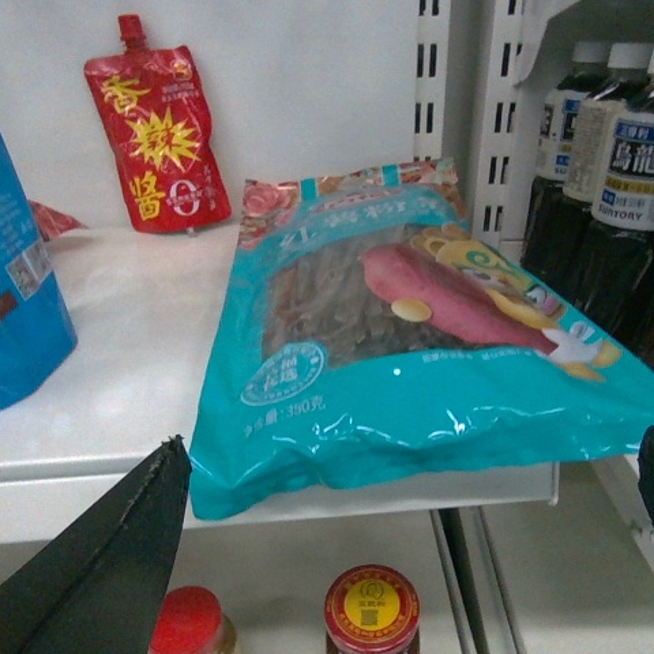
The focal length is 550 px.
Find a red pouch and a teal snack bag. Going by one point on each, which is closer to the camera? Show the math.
Red pouch: at (147, 91), depth ≈ 45.9 cm
Teal snack bag: at (386, 350), depth ≈ 24.6 cm
Compare the depths: 24.6 < 45.9
Answer: teal snack bag
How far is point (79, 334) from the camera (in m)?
0.349
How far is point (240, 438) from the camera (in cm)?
23.1
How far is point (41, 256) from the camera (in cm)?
31.6
